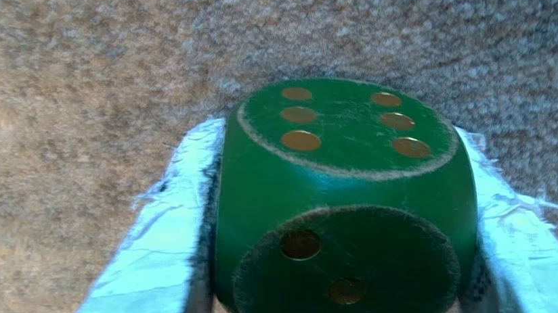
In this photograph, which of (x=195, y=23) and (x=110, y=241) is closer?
(x=195, y=23)

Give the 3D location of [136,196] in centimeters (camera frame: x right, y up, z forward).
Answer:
(-5.0, -1.4, 15.3)

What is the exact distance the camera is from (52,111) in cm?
14.3

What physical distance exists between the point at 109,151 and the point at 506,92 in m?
0.12

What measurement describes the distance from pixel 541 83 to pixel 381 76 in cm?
3.8

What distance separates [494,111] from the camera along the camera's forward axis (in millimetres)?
110

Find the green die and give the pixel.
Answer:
[340,219]

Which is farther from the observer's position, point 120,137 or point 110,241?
point 110,241

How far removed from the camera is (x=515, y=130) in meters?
0.11

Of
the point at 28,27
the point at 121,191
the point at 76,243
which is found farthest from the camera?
the point at 76,243

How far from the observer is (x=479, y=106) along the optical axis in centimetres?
11.0

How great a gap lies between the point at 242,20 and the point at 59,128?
0.249 ft

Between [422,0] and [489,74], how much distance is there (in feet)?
0.08

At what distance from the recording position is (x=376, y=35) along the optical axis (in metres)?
0.11

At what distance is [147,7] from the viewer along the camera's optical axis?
11.7 centimetres

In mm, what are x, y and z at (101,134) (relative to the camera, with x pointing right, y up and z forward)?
(-58, 7, 142)

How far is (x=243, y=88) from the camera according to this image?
12.2 centimetres

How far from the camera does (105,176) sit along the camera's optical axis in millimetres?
151
